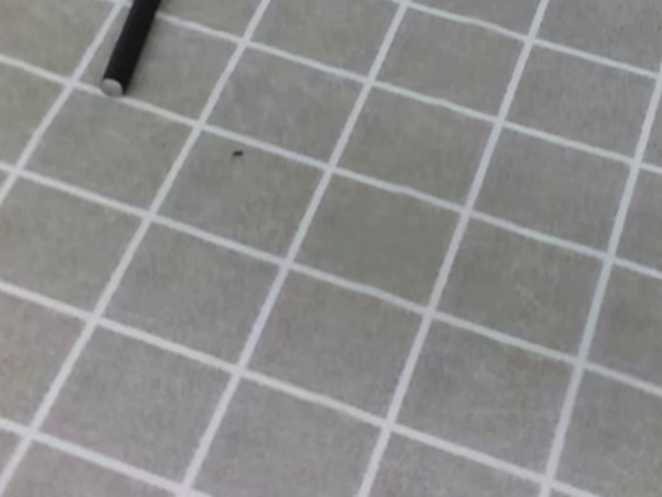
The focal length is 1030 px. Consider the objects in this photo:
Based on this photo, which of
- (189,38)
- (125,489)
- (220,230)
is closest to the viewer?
(125,489)

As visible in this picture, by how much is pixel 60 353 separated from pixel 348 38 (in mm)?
154

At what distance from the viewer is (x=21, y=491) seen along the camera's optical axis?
29.8 centimetres

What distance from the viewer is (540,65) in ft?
1.237

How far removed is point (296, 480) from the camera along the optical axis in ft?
0.987

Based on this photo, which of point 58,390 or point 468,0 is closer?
point 58,390

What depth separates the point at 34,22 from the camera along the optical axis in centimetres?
37.9

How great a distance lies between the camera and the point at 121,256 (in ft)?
1.097

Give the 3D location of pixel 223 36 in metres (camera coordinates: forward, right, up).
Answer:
(0.379, -0.039, 0.077)

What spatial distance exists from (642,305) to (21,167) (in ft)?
0.687

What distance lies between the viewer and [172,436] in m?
0.306

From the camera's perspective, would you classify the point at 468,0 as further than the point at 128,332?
Yes

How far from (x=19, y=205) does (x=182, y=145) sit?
2.26 inches

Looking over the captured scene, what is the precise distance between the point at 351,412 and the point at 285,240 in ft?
0.205

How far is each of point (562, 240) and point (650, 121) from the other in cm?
6.1

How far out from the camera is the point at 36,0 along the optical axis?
384 millimetres

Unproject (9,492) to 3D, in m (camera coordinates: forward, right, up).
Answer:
(0.297, -0.092, -0.070)

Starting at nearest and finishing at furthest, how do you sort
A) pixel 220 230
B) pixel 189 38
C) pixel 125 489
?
pixel 125 489, pixel 220 230, pixel 189 38

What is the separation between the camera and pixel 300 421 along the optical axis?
0.309 metres

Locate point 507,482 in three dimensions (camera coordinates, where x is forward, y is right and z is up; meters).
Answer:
(0.303, 0.052, -0.068)

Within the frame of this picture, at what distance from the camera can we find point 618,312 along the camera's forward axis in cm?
32.9

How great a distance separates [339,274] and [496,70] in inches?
4.01

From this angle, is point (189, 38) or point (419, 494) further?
point (189, 38)
